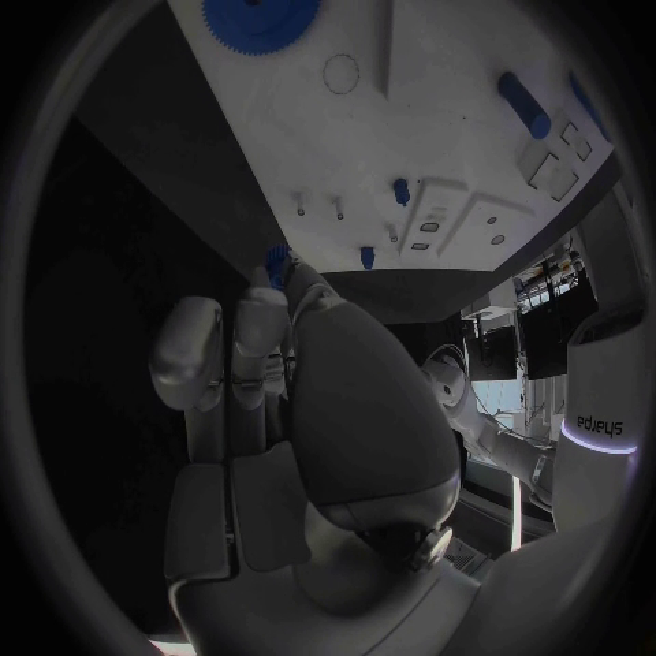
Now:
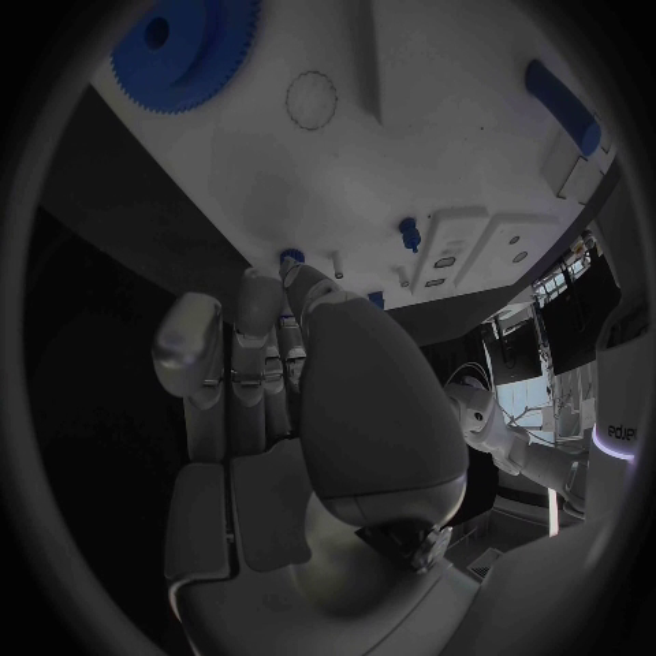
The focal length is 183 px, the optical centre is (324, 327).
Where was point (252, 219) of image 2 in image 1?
[277, 153]
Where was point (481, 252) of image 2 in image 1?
[462, 225]
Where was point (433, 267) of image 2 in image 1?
[419, 229]
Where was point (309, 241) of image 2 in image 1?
[319, 183]
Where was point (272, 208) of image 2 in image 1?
[295, 147]
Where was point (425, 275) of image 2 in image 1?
[412, 236]
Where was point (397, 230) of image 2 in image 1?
[391, 187]
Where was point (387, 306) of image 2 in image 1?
[376, 267]
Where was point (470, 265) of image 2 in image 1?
[452, 236]
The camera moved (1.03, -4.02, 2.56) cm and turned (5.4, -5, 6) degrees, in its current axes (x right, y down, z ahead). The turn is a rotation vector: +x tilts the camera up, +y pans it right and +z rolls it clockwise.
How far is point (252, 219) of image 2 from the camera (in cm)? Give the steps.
Same point in image 1: (277, 153)
Lens distortion: too large to triangulate
Depth ~ 11.1 cm
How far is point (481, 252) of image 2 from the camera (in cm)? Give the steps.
Same point in image 1: (462, 225)
Lens distortion: too large to triangulate
Depth ~ 14.4 cm
